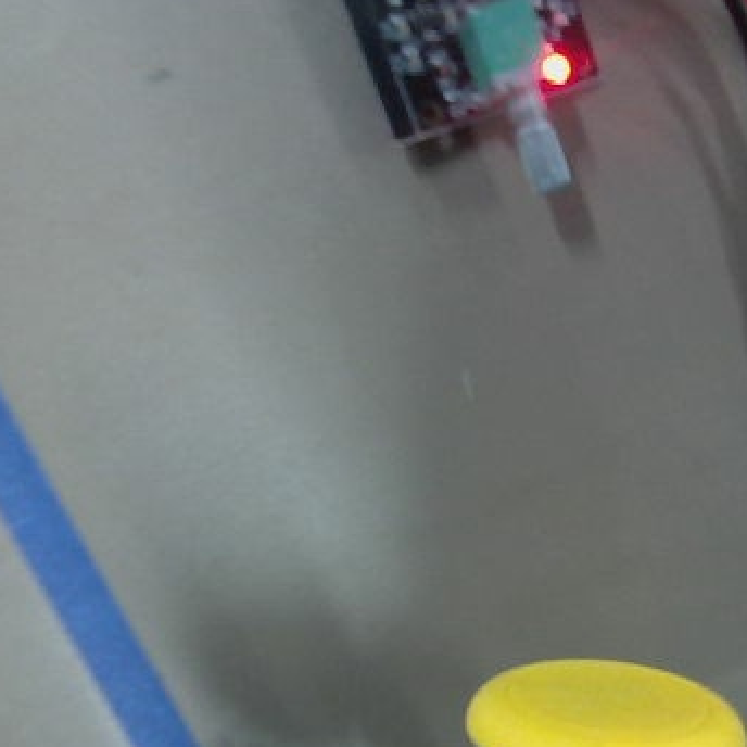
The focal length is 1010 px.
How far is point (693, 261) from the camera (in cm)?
17.1
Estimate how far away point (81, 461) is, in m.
0.17
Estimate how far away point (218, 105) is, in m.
0.16
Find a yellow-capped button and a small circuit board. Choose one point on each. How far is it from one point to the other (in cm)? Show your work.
Yellow-capped button: at (606, 739), depth ≈ 13.8 cm
Small circuit board: at (409, 33), depth ≈ 15.6 cm
Gap in the image plane ≈ 11.0 cm
Depth gap = 15.6 − 13.8 = 1.8 cm
Distance = √(gap in the image plane² + depth gap²) = √(11.0² + 1.8²) = 11.1 cm
